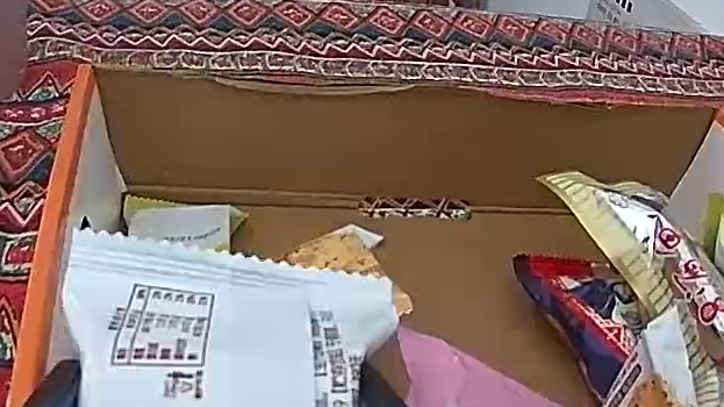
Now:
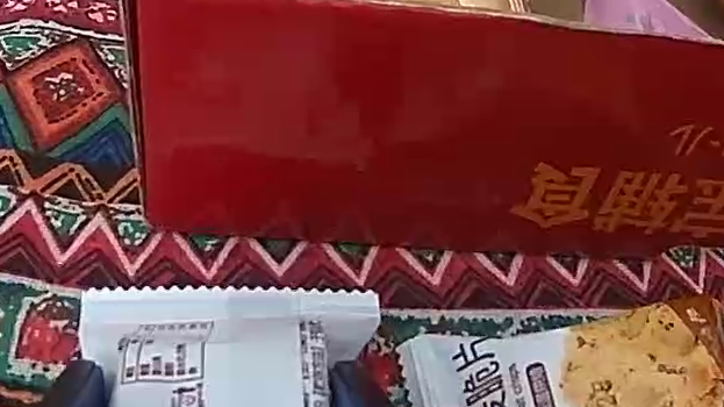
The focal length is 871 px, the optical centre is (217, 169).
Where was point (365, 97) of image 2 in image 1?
out of view
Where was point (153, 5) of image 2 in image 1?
out of view
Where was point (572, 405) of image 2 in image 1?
out of view
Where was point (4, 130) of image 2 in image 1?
out of view
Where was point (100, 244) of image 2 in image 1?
out of view
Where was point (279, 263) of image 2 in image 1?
out of view
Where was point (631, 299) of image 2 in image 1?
out of view
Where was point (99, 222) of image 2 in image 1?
out of view
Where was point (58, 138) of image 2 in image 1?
out of view
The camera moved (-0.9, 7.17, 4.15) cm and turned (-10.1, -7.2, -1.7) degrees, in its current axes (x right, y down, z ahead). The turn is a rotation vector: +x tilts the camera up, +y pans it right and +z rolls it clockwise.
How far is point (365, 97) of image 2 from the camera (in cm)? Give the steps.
Match in image 1: out of view, so can't triangulate
Estimated depth ≈ 17.1 cm
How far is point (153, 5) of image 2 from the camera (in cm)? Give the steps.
Match in image 1: out of view, so can't triangulate
Estimated depth ≈ 16.3 cm
